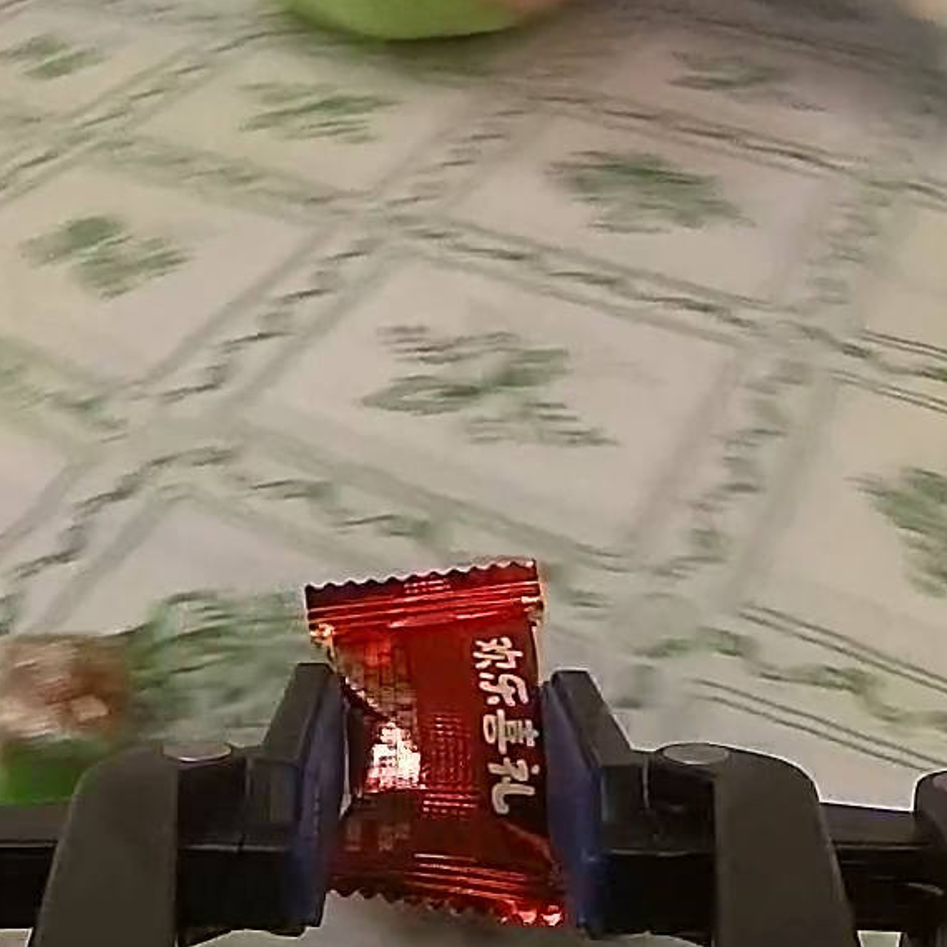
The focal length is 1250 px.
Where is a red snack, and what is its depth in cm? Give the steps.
Location: (439, 650)
Opposite edges: (421, 576), (445, 907)
Apparent span = √((445 − 421)² + (907 − 576)²) = 332 px
Real span ≈ 3.8 cm
Depth = focal length × real span ÷ apparent span = 1250 × 3.8 ÷ 332 = 14.3 cm
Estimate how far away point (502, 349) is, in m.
0.251
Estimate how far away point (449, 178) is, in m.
0.307
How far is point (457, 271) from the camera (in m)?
0.274
